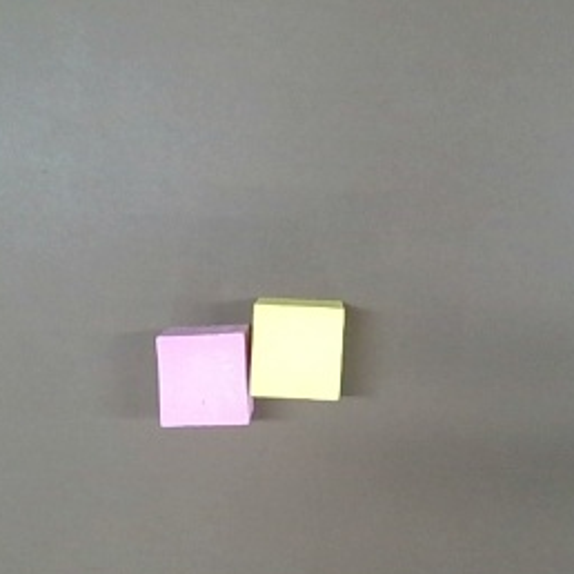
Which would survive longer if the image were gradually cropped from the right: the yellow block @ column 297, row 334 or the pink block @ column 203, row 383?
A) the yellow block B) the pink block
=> B) the pink block
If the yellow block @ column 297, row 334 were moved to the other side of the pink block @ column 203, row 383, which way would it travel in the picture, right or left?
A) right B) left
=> B) left
